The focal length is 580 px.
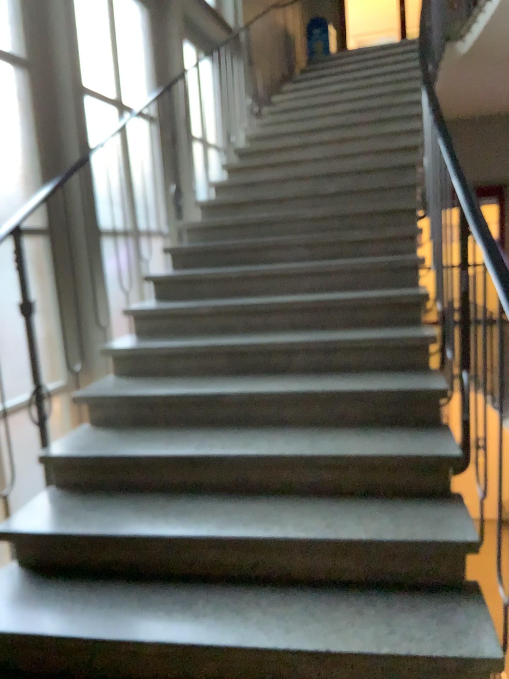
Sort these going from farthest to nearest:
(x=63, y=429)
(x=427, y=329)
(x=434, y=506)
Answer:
(x=63, y=429)
(x=427, y=329)
(x=434, y=506)

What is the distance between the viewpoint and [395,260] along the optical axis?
10.3 ft

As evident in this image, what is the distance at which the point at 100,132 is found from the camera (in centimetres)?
340

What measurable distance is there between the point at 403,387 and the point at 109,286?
5.83ft

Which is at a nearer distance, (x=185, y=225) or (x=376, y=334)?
(x=376, y=334)

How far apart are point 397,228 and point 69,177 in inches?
72.9

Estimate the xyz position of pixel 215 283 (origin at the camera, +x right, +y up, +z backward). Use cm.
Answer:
(-22, 28, -335)

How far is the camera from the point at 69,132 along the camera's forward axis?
3229 millimetres

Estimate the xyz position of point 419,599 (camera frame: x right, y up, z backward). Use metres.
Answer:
(0.49, -0.79, -1.71)

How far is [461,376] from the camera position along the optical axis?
80.0 inches

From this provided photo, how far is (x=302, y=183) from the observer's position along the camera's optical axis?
4242mm

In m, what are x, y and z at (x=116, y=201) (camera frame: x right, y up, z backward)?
(-0.81, 0.78, -3.43)

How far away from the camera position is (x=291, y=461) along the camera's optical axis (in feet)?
6.91

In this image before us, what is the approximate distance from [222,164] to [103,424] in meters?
2.91

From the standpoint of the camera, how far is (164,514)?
2016 mm

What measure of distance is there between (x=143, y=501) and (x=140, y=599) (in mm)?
413

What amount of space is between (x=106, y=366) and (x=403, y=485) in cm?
185

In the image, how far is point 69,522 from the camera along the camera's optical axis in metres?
2.03

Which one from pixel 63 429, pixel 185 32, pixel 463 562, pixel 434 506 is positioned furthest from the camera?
pixel 185 32

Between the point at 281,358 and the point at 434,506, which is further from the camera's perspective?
the point at 281,358

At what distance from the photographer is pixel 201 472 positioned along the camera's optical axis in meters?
2.20

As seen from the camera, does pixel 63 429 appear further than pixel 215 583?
Yes

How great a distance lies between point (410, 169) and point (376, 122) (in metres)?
1.11
